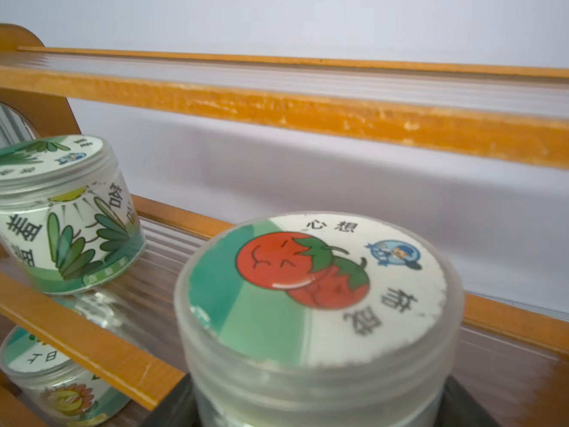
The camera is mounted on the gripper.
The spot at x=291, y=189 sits 42 centimetres from the camera.
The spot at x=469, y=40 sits 27 centimetres from the camera.
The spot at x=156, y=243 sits 26 centimetres from the camera.
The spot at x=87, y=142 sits 22 centimetres from the camera.
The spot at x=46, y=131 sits 30 centimetres from the camera.
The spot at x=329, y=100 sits 8 centimetres from the camera.
